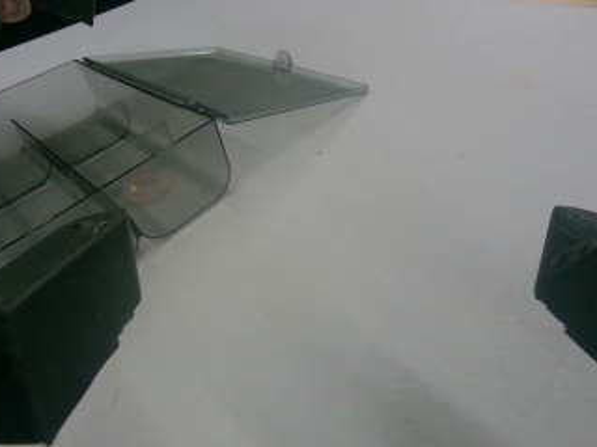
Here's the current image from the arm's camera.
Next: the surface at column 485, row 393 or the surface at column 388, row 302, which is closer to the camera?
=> The surface at column 485, row 393.
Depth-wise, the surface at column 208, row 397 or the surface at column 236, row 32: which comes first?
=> The surface at column 208, row 397.
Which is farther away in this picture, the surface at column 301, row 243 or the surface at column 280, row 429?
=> The surface at column 301, row 243.
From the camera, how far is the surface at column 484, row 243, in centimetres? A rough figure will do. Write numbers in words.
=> Eighteen centimetres.
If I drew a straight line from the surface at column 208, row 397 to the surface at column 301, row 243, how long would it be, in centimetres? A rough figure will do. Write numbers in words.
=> Eight centimetres.
